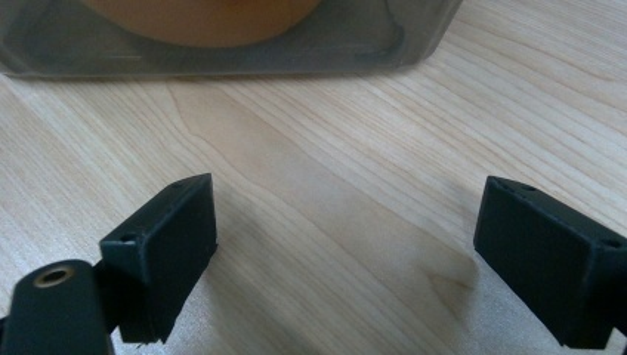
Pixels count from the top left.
3D dist point <445, 34> to point <255, 255>: 13.7 centimetres
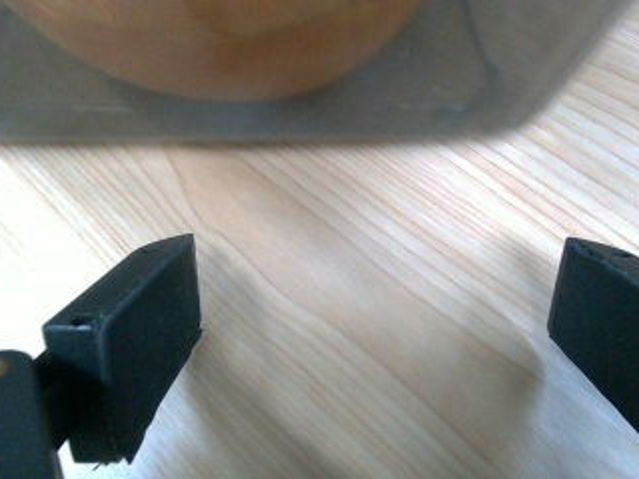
3D dist point <414, 340> to point <426, 408>: 1.5 centimetres
